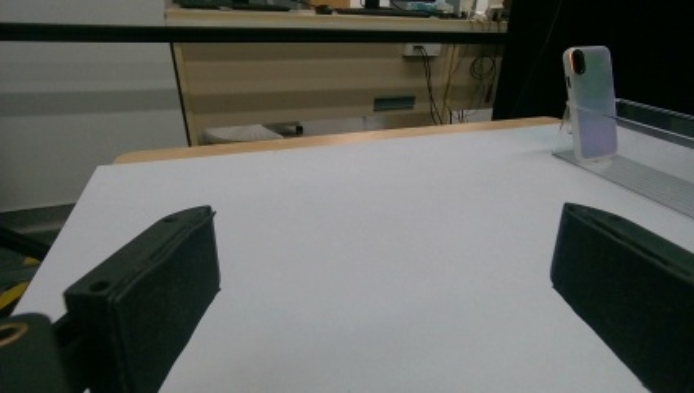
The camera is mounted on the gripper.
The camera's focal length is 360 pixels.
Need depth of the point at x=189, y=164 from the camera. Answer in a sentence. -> Seen from the camera, the point at x=189, y=164 lies at a depth of 0.412 metres.
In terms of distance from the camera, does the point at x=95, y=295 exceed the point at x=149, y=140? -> no
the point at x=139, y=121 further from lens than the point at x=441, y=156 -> yes
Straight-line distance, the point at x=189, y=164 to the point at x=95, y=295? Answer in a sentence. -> Measured point to point, the point at x=189, y=164 and the point at x=95, y=295 are 0.388 metres apart.
